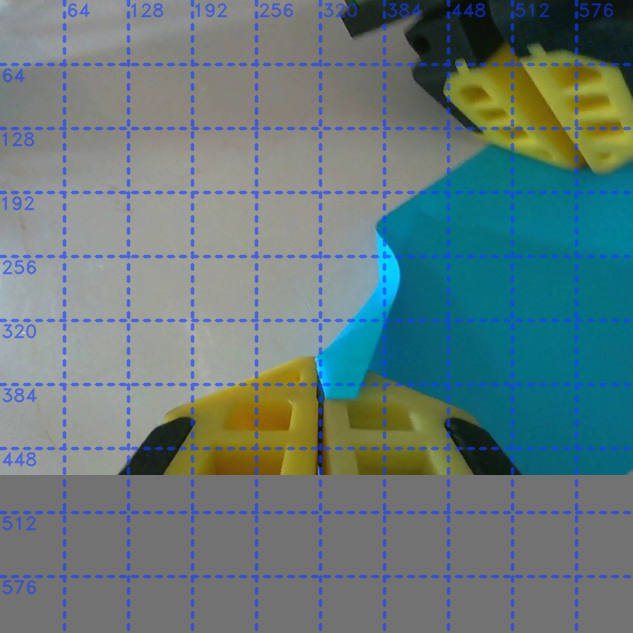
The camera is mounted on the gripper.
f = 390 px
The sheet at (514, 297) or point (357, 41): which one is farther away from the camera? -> point (357, 41)
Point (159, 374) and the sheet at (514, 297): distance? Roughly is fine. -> 13 cm
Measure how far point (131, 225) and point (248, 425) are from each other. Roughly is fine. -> 13 cm
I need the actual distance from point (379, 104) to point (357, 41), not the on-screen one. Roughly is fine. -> 4 cm
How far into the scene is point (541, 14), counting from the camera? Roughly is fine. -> 8 cm
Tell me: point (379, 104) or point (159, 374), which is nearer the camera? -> point (159, 374)
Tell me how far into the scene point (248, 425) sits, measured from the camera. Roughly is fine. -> 7 cm
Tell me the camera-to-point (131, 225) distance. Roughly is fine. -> 18 cm
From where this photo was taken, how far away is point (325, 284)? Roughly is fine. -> 14 cm
